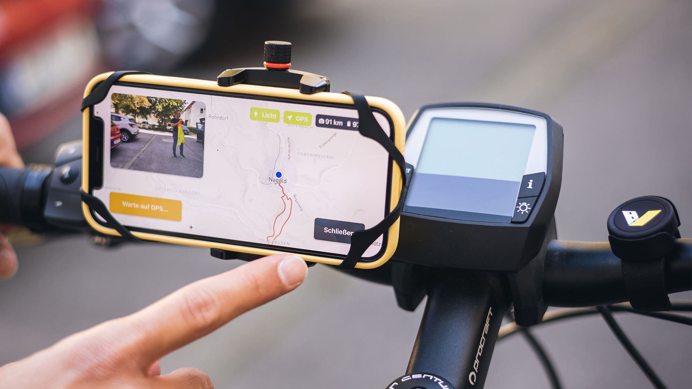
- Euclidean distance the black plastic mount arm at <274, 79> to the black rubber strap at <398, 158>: 0.068 m.
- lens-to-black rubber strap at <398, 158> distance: 0.380 m.
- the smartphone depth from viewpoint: 0.409 m.
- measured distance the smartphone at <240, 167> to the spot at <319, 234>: 0.049 m.
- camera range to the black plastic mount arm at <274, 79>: 0.396 m.
